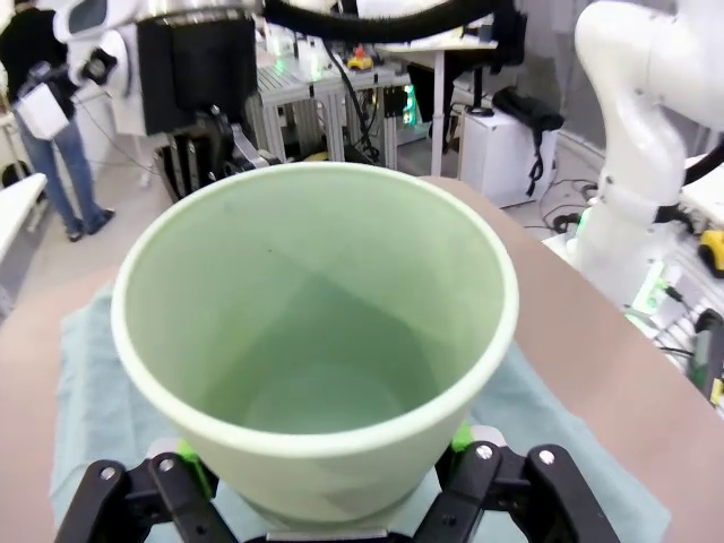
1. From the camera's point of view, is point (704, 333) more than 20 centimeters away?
yes
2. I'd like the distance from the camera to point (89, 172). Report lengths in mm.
2023
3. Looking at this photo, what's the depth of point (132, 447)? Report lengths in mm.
236
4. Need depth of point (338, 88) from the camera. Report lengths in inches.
65.7
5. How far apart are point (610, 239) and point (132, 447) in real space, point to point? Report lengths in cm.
55.8
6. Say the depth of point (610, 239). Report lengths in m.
0.460
